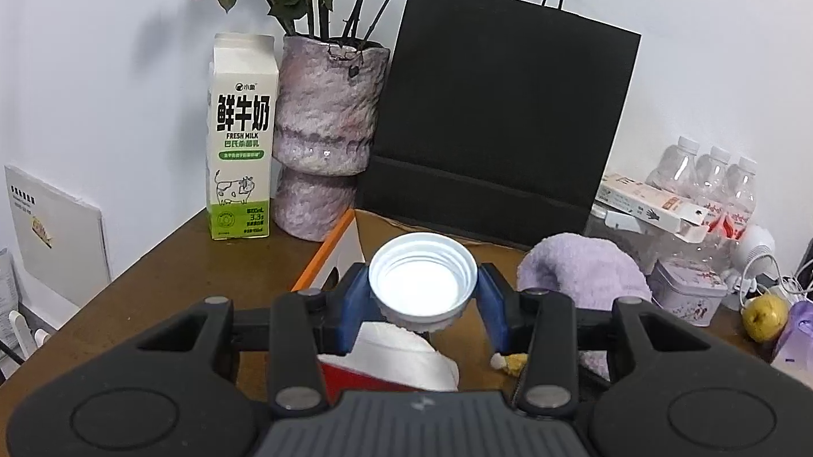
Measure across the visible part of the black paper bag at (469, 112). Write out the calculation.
Real size ≈ 24.9 cm
Endpoints: (384, 90), (610, 149)
Size in the image = sqrt((610 - 384)^2 + (149 - 90)^2) = 234 px
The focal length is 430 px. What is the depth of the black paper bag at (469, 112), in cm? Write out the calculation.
Distance from the camera = focal length * real size / size in the image = 430 * 24.9 / 234 = 45.8 cm
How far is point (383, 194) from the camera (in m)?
0.475
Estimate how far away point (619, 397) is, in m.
0.055
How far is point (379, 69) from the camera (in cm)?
46.1
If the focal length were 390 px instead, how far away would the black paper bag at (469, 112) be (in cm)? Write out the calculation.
Distance from the camera = focal length * real size / size in the image = 390 * 24.9 / 234 = 41.5 cm
